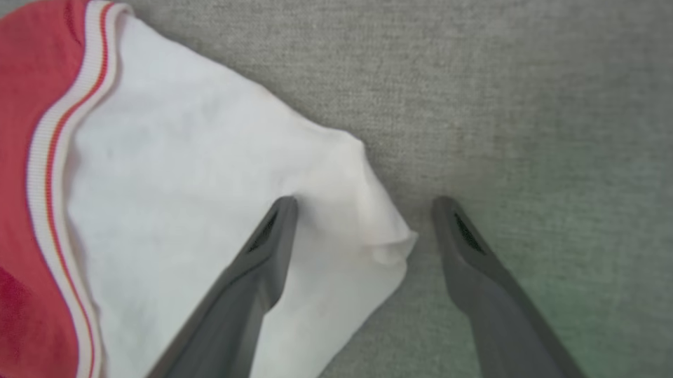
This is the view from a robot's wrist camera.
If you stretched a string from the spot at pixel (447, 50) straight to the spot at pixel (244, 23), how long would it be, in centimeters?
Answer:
Approx. 6.5 centimeters.
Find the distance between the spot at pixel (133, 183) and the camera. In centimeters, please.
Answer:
Approx. 11.6 centimeters.
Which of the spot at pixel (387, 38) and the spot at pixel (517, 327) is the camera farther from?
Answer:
The spot at pixel (387, 38).
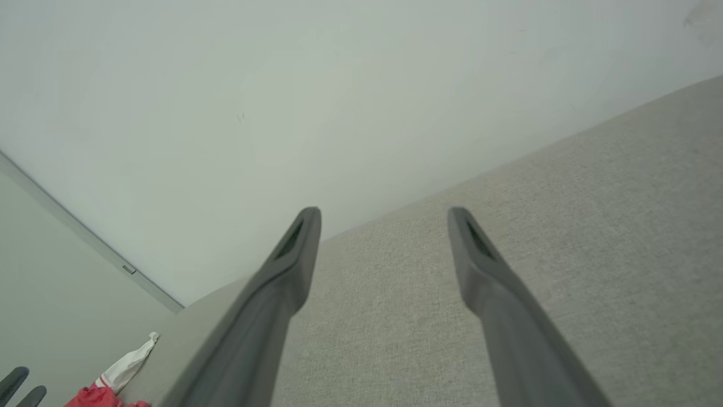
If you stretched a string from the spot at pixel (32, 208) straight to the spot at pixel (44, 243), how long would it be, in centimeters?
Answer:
Approx. 10.2 centimeters.
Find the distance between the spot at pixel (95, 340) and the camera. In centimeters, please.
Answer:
Approx. 86.0 centimeters.
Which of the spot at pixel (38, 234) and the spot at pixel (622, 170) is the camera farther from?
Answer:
The spot at pixel (38, 234).
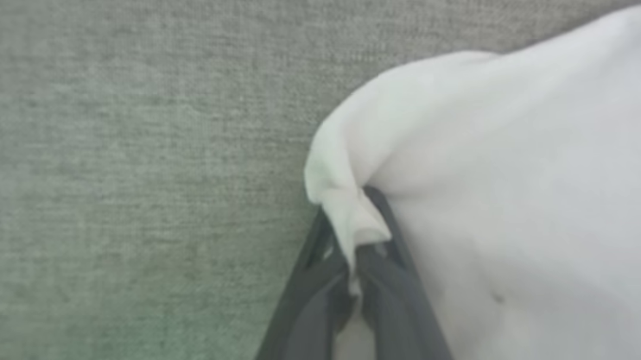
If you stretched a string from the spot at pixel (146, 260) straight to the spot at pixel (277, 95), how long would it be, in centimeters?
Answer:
Approx. 4.8 centimeters.
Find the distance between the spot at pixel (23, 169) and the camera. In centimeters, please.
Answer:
Approx. 9.8 centimeters.
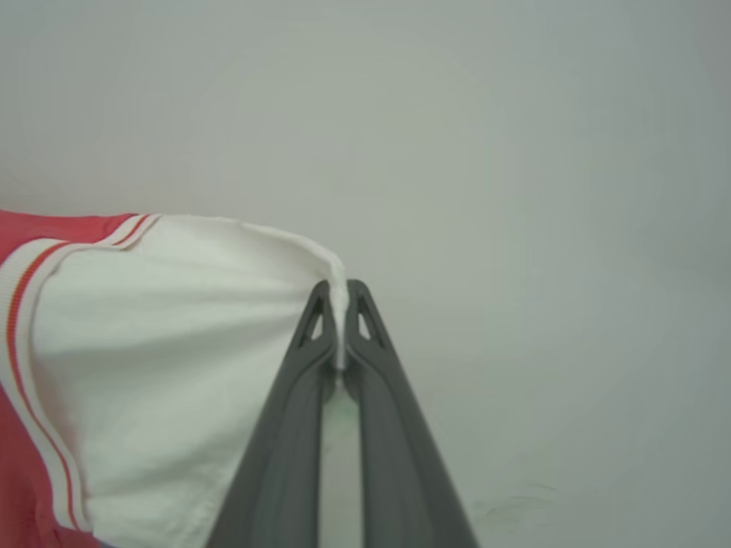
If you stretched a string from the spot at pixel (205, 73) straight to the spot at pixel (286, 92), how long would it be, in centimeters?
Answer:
Approx. 6.6 centimeters.
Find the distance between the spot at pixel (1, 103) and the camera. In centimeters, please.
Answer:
Approx. 27.2 centimeters.
